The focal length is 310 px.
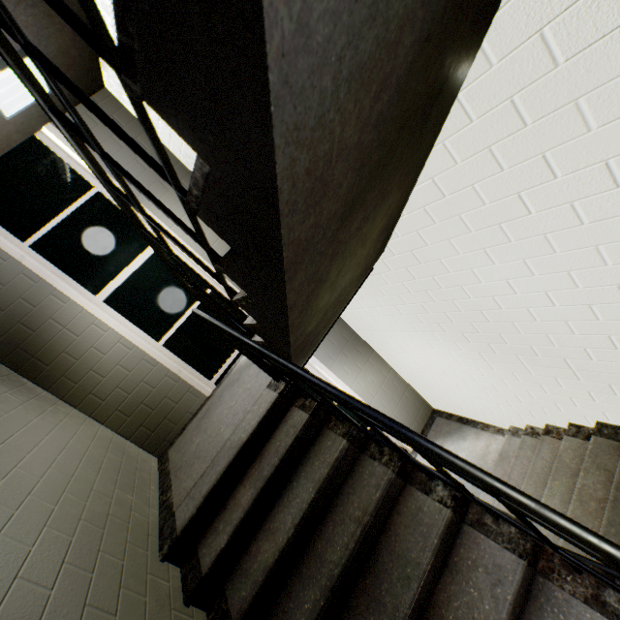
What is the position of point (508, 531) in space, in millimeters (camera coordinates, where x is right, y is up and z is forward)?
(1012, -1131, 1584)

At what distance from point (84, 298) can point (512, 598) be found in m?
4.31

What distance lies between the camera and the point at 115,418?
11.7ft

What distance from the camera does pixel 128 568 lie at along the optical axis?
186cm

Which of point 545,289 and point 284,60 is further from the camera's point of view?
point 545,289

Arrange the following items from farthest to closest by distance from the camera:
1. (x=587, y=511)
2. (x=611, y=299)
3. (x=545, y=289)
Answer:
(x=587, y=511) → (x=545, y=289) → (x=611, y=299)

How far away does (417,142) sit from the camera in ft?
4.64

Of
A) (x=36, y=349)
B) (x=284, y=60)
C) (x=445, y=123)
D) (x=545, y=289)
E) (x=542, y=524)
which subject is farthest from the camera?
(x=36, y=349)

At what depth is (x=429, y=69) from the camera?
3.11 ft

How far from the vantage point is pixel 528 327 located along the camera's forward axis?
2662mm

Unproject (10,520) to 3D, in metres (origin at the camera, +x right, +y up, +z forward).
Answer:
(-1.55, -1.09, 1.60)

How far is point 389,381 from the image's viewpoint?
5363 mm

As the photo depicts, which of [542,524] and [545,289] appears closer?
[542,524]

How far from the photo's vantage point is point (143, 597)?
1.74 meters

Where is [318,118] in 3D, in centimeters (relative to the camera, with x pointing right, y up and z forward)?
(1, 34, 55)

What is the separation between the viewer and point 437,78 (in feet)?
3.57

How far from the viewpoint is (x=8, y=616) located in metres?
1.21

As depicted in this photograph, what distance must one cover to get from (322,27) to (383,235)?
75.8 inches

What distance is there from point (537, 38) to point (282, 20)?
5.17 feet

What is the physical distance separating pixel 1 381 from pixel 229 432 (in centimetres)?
217

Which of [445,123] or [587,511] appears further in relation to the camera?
[587,511]

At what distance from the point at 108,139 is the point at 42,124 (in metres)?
0.61

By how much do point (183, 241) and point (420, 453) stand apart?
367cm
